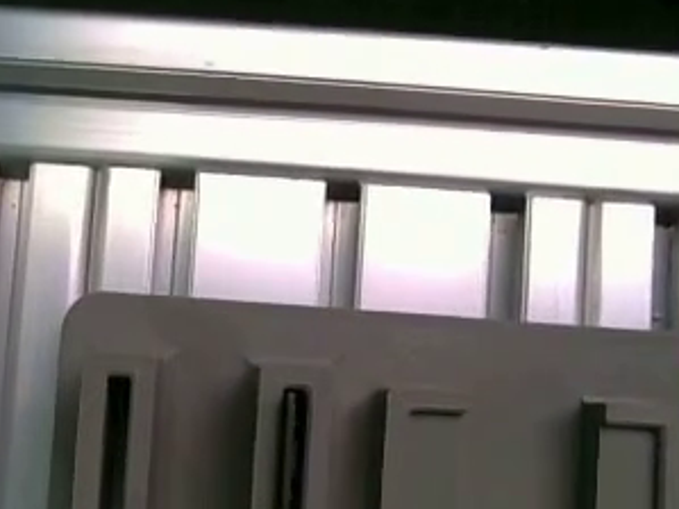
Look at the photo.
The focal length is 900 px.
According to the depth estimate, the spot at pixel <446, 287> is 21.9 cm from the camera.
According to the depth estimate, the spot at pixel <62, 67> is 21.1 cm from the camera.
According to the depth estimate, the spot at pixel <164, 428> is 19.8 cm from the camera.
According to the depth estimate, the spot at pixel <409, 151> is 22.3 cm from the camera.
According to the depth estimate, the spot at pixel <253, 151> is 21.7 cm from the camera.
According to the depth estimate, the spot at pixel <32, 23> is 21.2 cm from the camera.
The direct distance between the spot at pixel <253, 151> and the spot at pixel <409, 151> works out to 3.7 cm.
